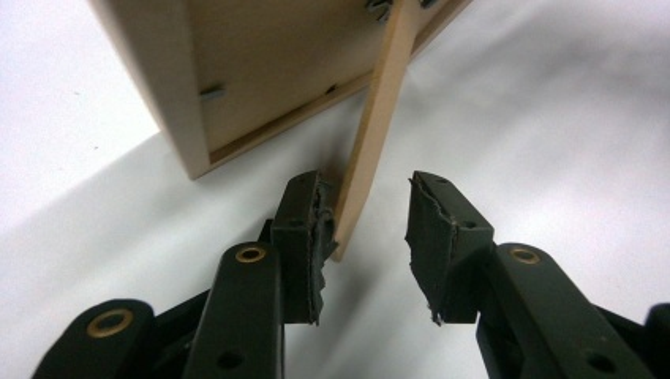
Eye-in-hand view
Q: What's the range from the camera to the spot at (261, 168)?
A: The depth is 0.145 m.
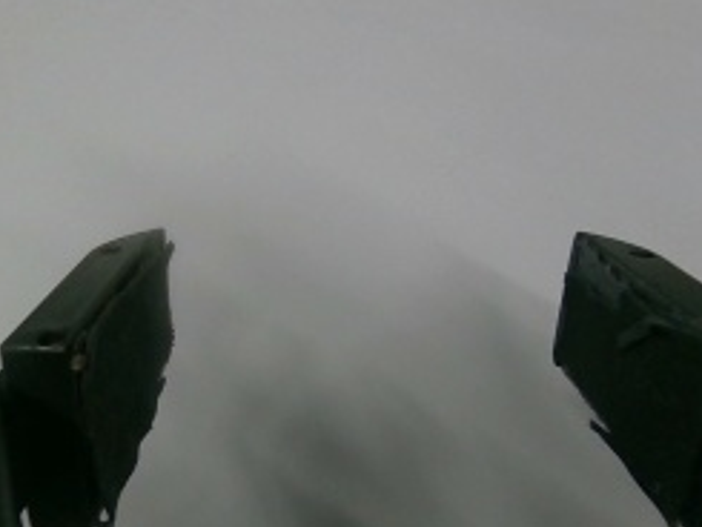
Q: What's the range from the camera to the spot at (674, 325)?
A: The depth is 0.075 m.
